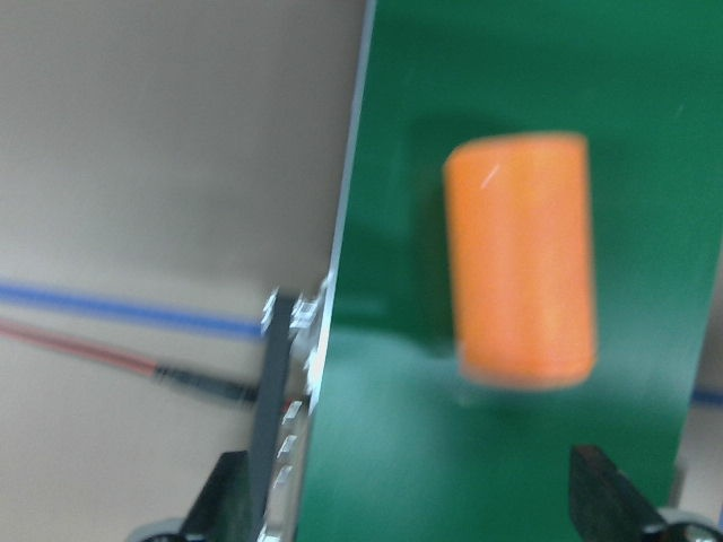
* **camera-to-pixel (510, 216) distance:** 173 mm
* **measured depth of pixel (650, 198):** 200 mm
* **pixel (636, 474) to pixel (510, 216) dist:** 123 mm
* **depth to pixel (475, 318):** 184 mm
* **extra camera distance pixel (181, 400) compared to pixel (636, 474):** 69 mm
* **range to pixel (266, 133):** 268 mm
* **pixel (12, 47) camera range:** 260 mm
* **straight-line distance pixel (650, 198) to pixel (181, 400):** 241 mm
